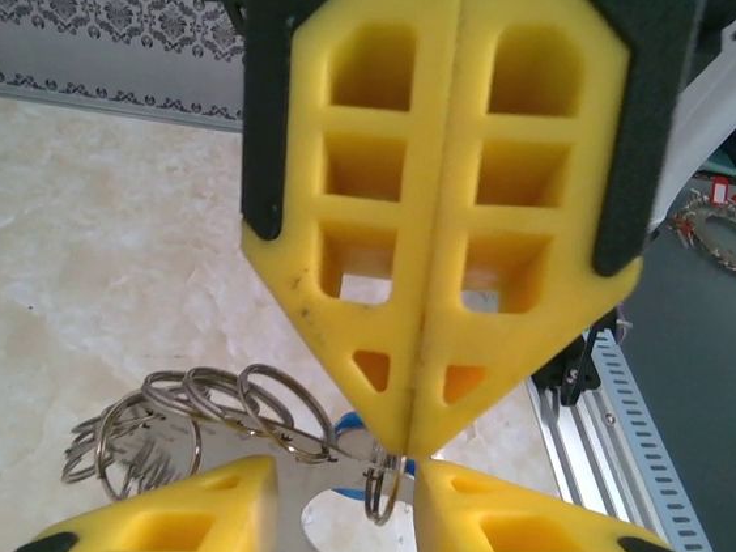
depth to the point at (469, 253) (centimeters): 7
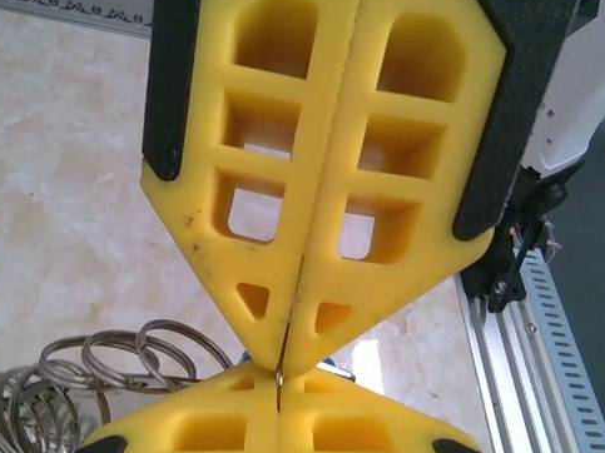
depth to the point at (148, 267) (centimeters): 45
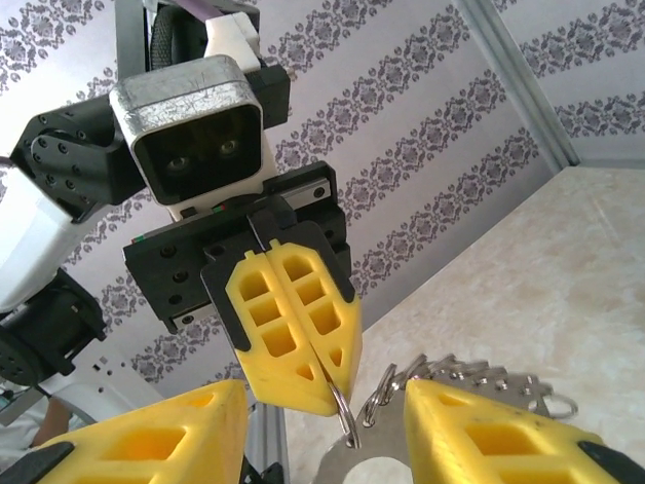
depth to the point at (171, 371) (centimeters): 79
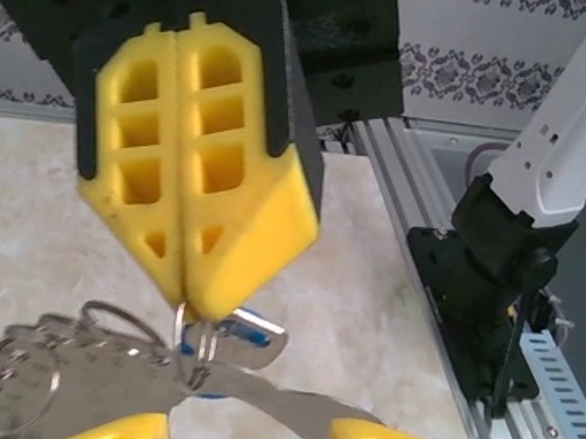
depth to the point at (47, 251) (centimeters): 54
